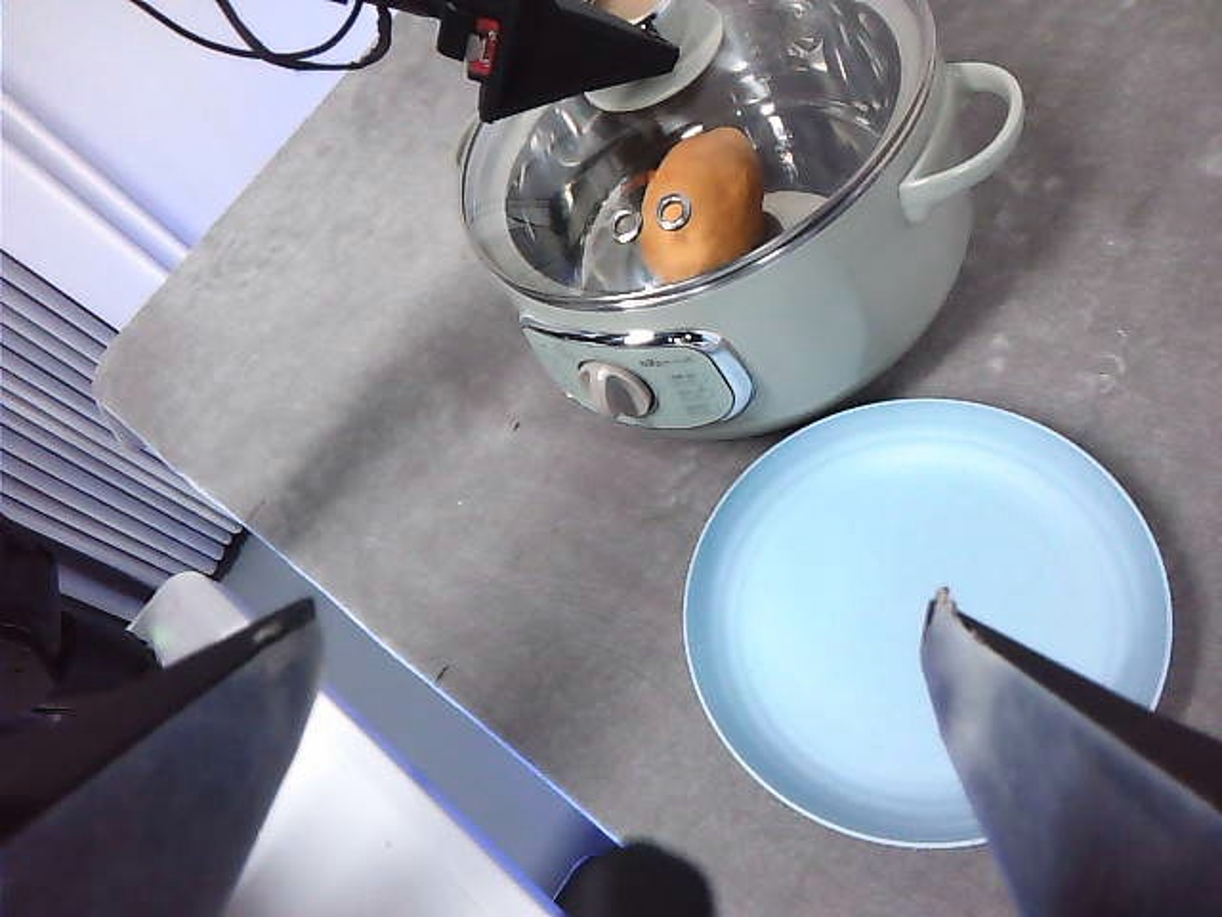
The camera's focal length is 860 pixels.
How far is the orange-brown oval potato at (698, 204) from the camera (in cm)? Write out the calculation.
Physical span ≈ 6.4 cm
Edges: (643, 221), (762, 185)
Apparent span = √((762 − 643)² + (221 − 185)²) = 124 px
Depth = focal length × physical span / apparent span = 860 × 6.4 / 124 = 44.4 cm
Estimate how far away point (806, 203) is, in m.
0.504
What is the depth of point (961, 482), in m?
0.407
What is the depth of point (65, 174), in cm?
127.3
